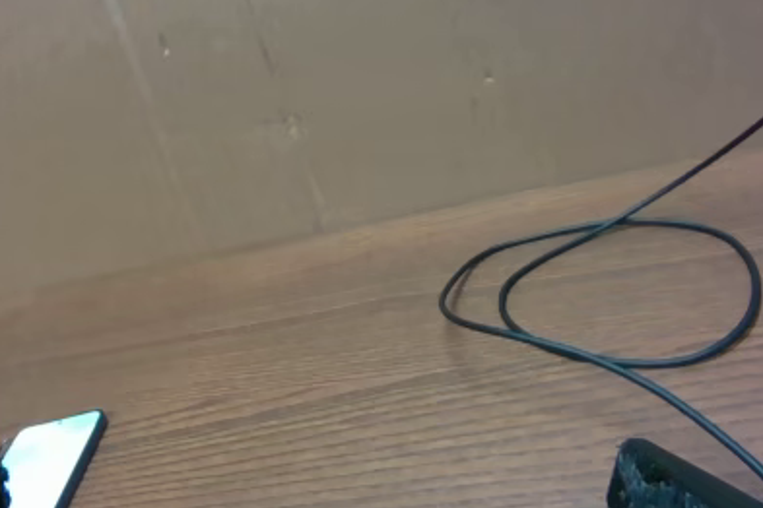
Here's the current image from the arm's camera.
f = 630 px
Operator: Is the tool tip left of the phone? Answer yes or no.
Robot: no
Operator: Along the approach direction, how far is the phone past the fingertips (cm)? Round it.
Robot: 27cm
